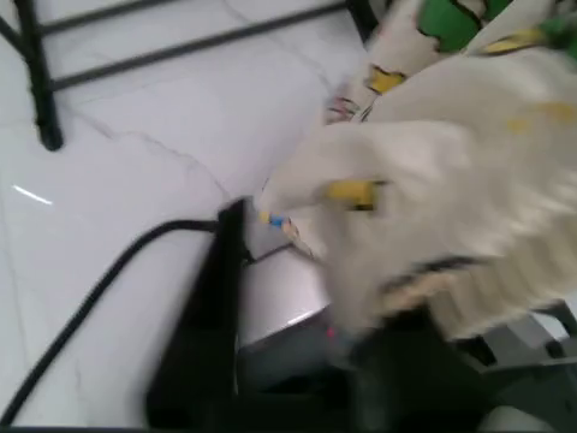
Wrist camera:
Nearer to camera: pixel x=48, y=99, or pixel x=279, y=327? Answer in a sentence.

Pixel x=279, y=327 is nearer.

please estimate depth for pixel x=184, y=129
Tell me briefly.

Roughly 31.5 inches from the viewpoint.

Compared with pixel x=150, y=225, is pixel x=317, y=53 closer to the camera? (yes/no)

No.

Is pixel x=24, y=143 at less than 60 inches from the camera? (yes/no)

Yes.

Please tell me the depth of pixel x=196, y=120 as seen from the camera. Answer in a sentence.

Its depth is about 31.7 inches.

Distance between pixel x=24, y=143 and pixel x=150, y=225 please
Answer in a sentence.

It's about 12.9 inches.

